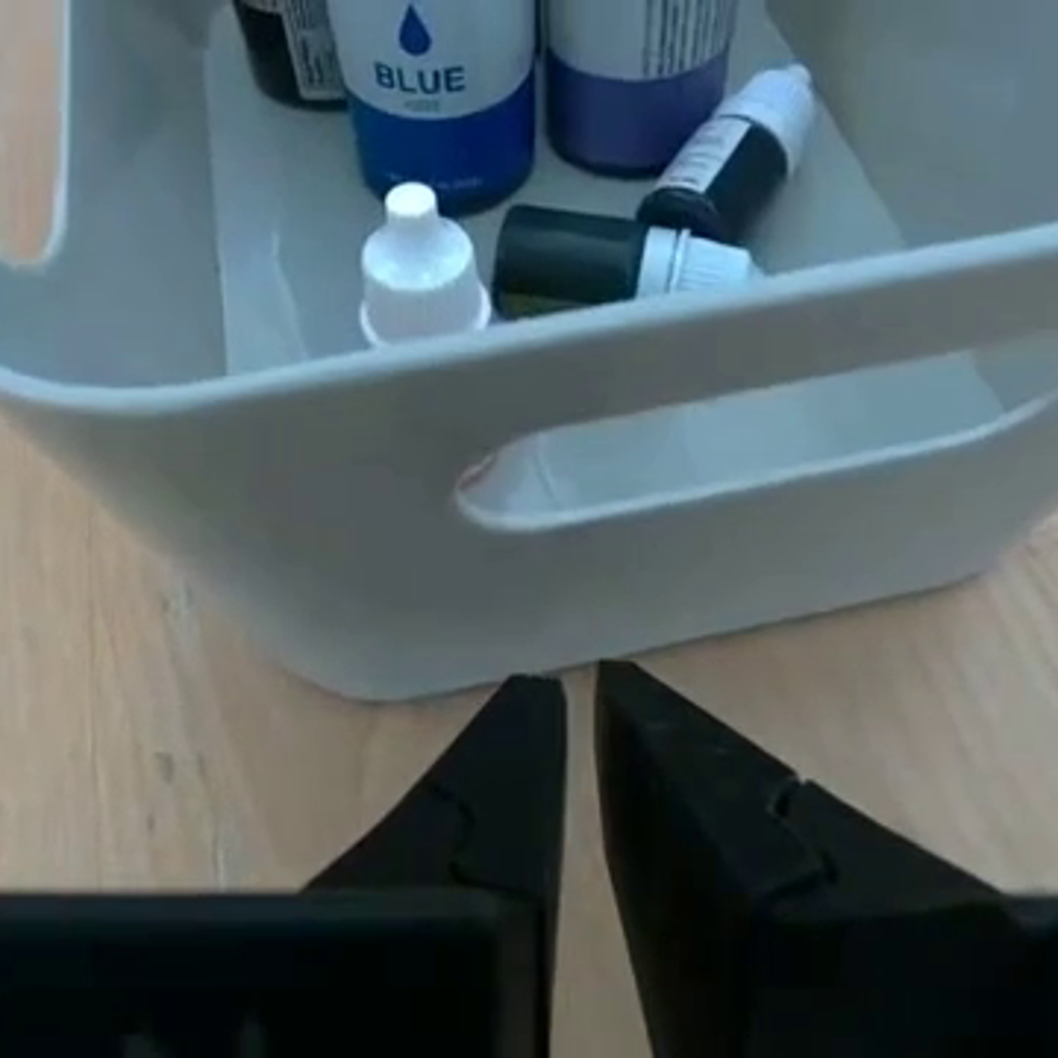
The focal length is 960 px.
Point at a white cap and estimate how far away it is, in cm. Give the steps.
Location: (427, 295)
Edges: (363, 270), (476, 250)
Apparent size = √((476 − 363)² + (270 − 250)²) = 115 px
Real size ≈ 1.5 cm
Depth = focal length × real size ÷ apparent size = 960 × 1.5 ÷ 115 = 12.5 cm
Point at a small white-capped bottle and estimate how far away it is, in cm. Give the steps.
Location: (739, 157)
Edges: (699, 128), (780, 187)
Apparent size = √((780 − 699)² + (187 − 128)²) = 100 px
Real size ≈ 1.7 cm
Depth = focal length × real size ÷ apparent size = 960 × 1.7 ÷ 100 = 16.3 cm
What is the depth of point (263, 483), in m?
0.078
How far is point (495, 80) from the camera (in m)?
0.157
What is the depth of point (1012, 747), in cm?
13.1
